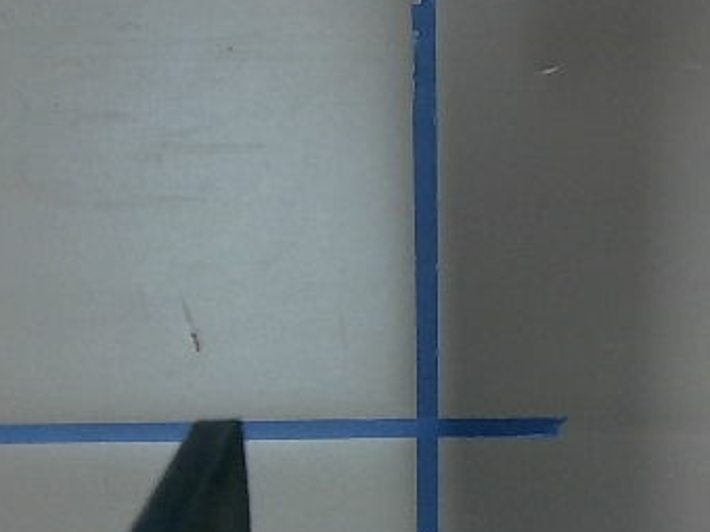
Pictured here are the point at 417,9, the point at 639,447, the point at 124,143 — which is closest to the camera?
the point at 417,9

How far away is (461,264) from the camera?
1.382 feet

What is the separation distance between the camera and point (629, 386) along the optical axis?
1.431 feet

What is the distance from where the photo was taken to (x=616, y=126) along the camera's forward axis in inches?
15.51

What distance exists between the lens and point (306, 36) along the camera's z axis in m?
0.39

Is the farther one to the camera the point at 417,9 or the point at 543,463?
the point at 543,463

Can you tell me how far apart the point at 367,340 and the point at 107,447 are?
5.13 inches

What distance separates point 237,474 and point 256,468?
1.085 feet

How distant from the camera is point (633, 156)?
0.40 meters

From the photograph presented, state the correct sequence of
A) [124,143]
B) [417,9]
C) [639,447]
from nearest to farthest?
[417,9], [124,143], [639,447]

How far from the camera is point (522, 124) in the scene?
15.63 inches

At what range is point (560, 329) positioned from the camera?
42.9 cm

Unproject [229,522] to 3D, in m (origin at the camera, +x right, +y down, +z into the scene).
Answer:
(-0.017, 0.035, 0.139)

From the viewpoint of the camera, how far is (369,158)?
0.41 m

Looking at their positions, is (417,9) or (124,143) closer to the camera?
(417,9)

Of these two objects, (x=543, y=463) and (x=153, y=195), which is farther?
(x=543, y=463)

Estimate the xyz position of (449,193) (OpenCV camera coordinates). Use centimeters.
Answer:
(4.0, -3.0, 41.0)

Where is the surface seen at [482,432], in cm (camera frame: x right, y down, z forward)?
(5.9, 7.6, 45.0)

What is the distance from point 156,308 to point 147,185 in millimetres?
56

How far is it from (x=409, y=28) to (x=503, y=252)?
0.10m

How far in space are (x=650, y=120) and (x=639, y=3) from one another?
48 millimetres

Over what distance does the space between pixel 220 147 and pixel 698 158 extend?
19.9 cm

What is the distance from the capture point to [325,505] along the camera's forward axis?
0.47 meters
